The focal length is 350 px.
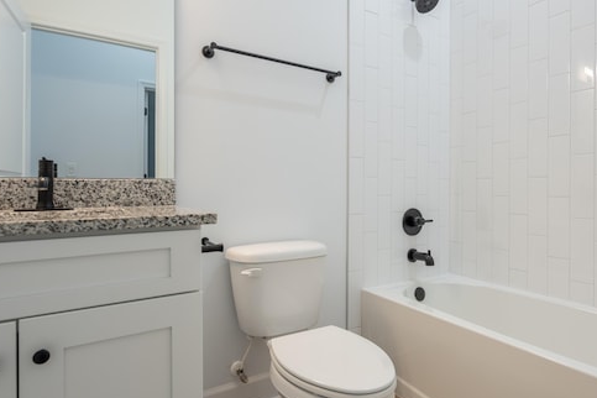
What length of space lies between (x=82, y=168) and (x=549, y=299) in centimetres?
209

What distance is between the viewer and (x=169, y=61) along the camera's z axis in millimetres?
1420

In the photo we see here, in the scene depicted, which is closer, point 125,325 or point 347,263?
point 125,325

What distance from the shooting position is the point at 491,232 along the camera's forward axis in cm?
194

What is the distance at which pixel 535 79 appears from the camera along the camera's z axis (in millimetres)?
1712

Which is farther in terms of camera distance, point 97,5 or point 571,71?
point 571,71

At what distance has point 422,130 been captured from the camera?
207 centimetres

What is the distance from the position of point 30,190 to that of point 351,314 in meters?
1.49

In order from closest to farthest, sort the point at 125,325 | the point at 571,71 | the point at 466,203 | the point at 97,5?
the point at 125,325 < the point at 97,5 < the point at 571,71 < the point at 466,203

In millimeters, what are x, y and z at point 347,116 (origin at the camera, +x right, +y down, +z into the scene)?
(265, -433, 1844)

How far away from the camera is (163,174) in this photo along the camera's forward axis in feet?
4.57

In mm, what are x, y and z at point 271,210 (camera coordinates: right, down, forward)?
(-122, 55, 1664)

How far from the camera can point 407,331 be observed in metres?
1.64

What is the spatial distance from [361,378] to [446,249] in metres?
1.40

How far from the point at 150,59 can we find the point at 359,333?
1.64m

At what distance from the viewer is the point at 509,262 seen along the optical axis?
184cm

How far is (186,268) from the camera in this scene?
89 centimetres

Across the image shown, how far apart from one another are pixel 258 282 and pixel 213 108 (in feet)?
2.49

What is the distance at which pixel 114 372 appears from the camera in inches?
32.2

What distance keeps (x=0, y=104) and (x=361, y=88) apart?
4.91ft

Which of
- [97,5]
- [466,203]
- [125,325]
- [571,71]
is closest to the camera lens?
[125,325]

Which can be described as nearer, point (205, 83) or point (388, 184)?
point (205, 83)

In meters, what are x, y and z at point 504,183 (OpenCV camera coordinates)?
(1.13, -0.08, 1.87)
